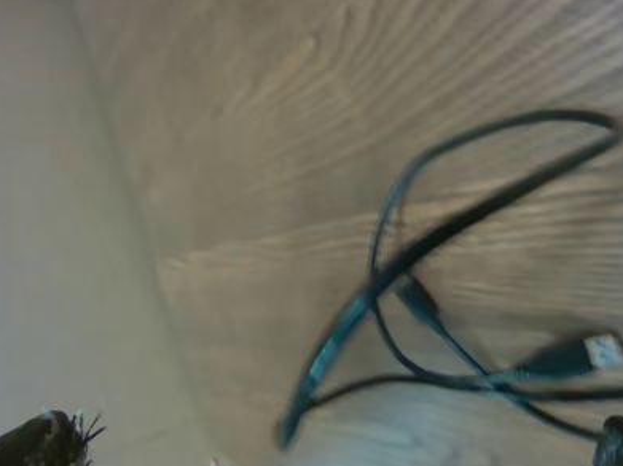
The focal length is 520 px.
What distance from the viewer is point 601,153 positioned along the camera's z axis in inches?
8.28

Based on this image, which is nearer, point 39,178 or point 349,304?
point 349,304

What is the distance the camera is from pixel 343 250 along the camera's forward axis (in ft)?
1.226

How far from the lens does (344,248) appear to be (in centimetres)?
37.1

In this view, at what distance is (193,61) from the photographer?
0.489 m

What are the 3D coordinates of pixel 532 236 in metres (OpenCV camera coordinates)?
(0.108, 0.002, 0.245)

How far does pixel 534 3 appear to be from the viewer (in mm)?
219

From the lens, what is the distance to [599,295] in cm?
22.5

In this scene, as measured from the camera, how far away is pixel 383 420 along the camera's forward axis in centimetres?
38.4

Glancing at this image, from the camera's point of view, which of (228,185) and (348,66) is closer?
(348,66)

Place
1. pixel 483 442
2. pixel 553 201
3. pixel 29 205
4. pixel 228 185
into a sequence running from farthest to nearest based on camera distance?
pixel 29 205
pixel 228 185
pixel 483 442
pixel 553 201

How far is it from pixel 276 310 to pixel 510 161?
28.7cm

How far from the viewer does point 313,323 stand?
432 millimetres

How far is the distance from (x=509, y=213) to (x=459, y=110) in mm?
59

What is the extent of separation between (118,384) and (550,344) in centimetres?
61.4

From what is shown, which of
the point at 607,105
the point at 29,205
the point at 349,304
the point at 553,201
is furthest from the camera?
the point at 29,205

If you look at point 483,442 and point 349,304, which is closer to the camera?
point 483,442

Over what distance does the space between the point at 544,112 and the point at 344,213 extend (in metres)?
0.162

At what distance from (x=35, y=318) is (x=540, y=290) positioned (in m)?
0.635

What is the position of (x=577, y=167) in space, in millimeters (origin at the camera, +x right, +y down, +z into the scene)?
(117, -29, 220)

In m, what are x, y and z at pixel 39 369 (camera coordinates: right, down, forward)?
(-0.343, 0.174, 0.668)

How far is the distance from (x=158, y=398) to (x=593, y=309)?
0.640 meters

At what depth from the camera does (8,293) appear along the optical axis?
0.665 m
